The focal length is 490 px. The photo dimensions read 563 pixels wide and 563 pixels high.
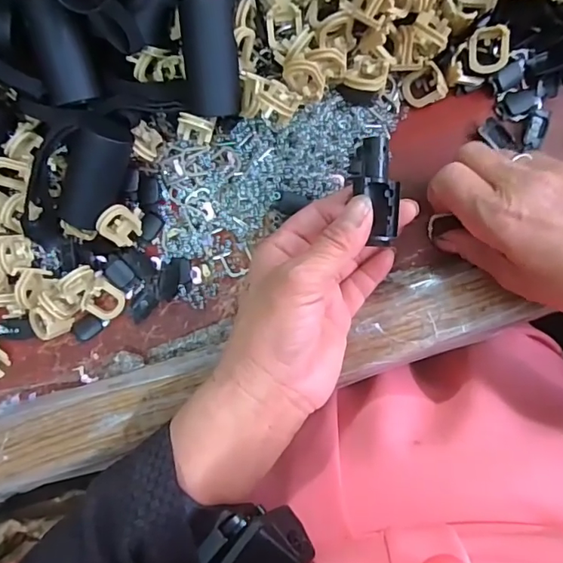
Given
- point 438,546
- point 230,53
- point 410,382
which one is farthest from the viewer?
point 410,382

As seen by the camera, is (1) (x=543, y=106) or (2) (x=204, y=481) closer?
(2) (x=204, y=481)

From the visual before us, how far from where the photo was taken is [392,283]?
0.297 m

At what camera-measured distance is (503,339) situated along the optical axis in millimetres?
368

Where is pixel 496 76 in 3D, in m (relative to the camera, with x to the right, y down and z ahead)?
(0.130, -0.124, 0.298)

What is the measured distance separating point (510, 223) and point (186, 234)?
18.4 cm

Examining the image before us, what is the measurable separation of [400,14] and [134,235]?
0.205 m

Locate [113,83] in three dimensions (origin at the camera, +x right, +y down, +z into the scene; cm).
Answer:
(-10.3, -12.1, 29.9)

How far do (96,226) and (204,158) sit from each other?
0.259ft

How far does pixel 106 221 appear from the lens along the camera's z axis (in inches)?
11.58

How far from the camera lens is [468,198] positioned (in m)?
0.245

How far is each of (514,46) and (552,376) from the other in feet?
0.727

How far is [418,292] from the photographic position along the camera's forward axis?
0.285 meters

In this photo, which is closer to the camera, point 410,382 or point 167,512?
point 167,512

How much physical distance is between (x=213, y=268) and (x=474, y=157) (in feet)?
0.533

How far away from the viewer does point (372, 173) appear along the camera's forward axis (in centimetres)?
24.3

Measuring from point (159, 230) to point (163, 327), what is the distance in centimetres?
6.2

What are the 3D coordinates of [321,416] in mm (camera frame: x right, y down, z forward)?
(25, 84, 308)

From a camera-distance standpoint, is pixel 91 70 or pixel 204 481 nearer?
pixel 204 481

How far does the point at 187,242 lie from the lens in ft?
1.012

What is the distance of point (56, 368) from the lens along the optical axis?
1.025 feet

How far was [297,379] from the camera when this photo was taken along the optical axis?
225 mm

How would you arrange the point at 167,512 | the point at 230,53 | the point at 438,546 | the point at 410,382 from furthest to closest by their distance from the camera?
the point at 410,382
the point at 230,53
the point at 167,512
the point at 438,546
